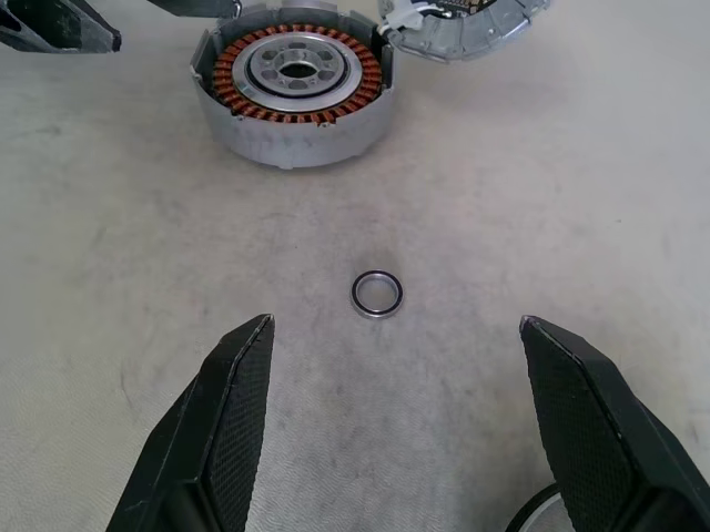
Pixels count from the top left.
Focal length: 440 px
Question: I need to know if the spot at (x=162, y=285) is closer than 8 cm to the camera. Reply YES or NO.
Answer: NO.

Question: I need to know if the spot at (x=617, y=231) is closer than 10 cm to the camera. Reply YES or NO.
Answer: NO.

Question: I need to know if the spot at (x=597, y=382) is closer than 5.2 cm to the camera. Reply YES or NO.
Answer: NO.

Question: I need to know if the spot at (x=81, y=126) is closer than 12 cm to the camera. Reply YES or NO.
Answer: NO.

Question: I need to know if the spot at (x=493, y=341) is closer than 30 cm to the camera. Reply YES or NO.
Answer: YES.

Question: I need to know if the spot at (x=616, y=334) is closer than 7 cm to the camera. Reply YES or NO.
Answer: NO.

